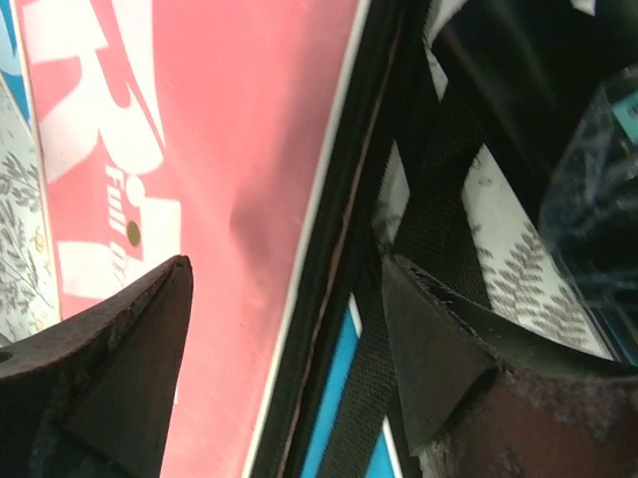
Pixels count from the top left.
Question: fingertips to the black strap at pixel 430,189, forward component along the tool axis only, in centimeters? Tell me briefly.
Answer: About 4.2 cm, forward only.

Question: how far away is the dark tube at pixel 603,73 from the camera in this shot
Measure in centimeters. Tell me briefly.
Answer: 9.7 cm.

Question: is the dark tube at pixel 603,73 left of the jaws
Reply YES or NO.
Answer: NO.

Question: Align with the black strap at pixel 430,189: left or right? Answer in a sentence.
Answer: For the black strap at pixel 430,189, it's right.

